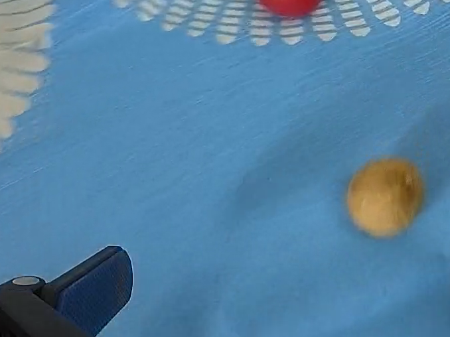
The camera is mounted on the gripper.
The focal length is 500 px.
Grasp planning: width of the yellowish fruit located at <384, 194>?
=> about 2.4 centimetres
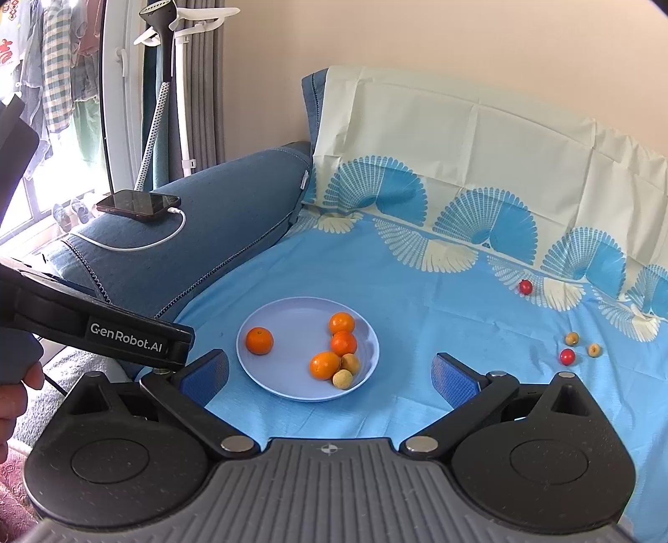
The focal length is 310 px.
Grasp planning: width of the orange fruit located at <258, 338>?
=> about 3.8 centimetres
